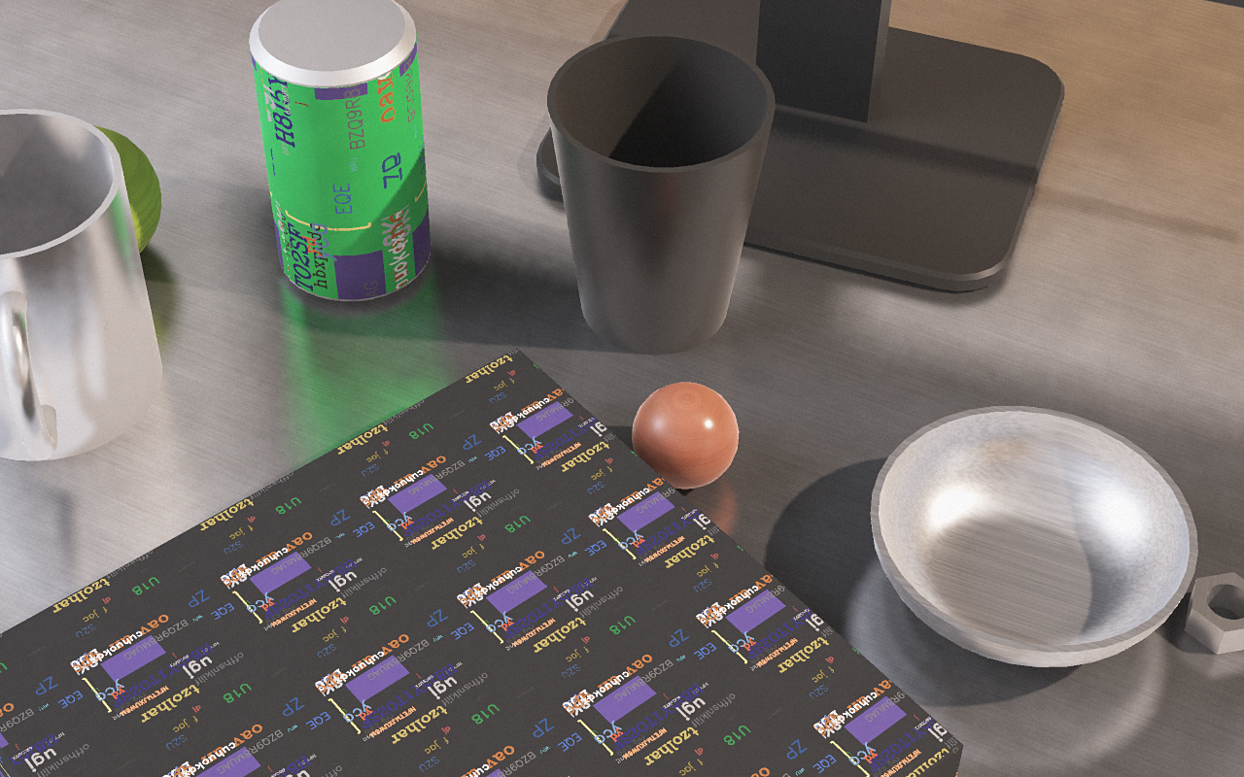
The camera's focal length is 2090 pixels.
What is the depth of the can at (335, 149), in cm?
84.7
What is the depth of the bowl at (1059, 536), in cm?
76.6
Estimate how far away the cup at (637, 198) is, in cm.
86.3
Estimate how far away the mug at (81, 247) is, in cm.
82.0
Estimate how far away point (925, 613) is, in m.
0.738
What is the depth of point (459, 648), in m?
0.712
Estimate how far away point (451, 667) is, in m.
0.706
